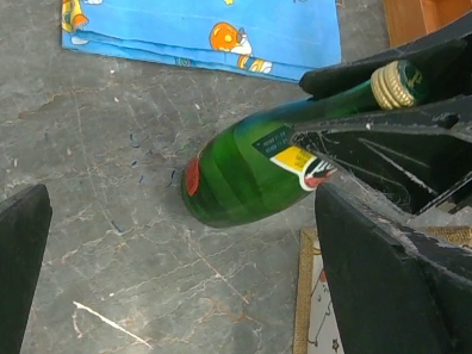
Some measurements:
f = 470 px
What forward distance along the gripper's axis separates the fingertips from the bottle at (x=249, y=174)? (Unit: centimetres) 8.2 centimetres or so.
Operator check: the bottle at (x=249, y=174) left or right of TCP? I'd say right.
